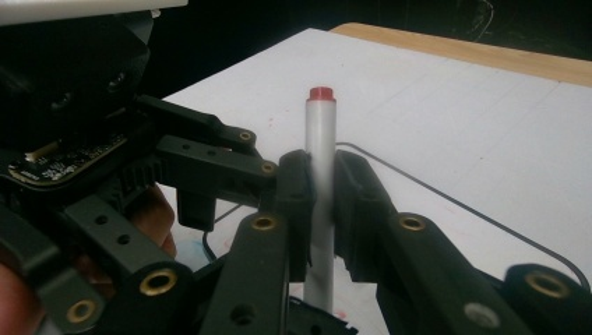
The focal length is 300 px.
**am i right that the spot at pixel <41, 275> is further from camera than the spot at pixel <152, 148>**
no

**am i right that the spot at pixel <571, 261> is further from camera than the spot at pixel <92, 304>**
yes

**am i right that the spot at pixel <482, 244> is further from camera than the spot at pixel <349, 253>**
yes

**What distance is the spot at pixel <161, 264> from the camera at in centimetres? A rough figure will do.**
6 cm

**How far would I have to move to get from the spot at pixel <92, 304> to the spot at pixel <571, 261> in a straight line in centimetres? A rough figure will do.**
24 cm

